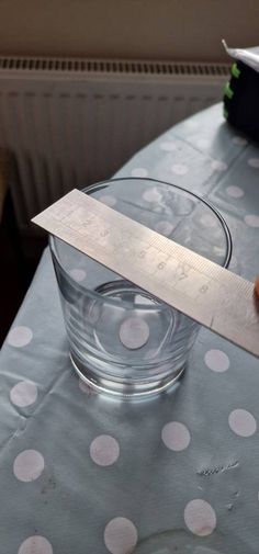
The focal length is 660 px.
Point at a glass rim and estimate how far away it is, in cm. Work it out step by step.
Location: (125, 302)
Endpoints: (66, 273), (217, 212)
Size in pixels = √((217 - 66)² + (273 - 212)²) = 163 px
Actual size ≈ 7.1 cm
Distance from the camera = focal length × actual size / size in pixels = 660 × 7.1 / 163 = 28.7 cm
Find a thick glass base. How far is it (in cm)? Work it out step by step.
Location: (125, 384)
Endpoints: (79, 376), (172, 385)
Size in pixels = √((172 - 79)² + (385 - 376)²) = 93 px
Actual size ≈ 4.7 cm
Distance from the camera = focal length × actual size / size in pixels = 660 × 4.7 / 93 = 33.4 cm
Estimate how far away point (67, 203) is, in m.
0.329
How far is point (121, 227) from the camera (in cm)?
32.5
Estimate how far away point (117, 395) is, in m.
0.328
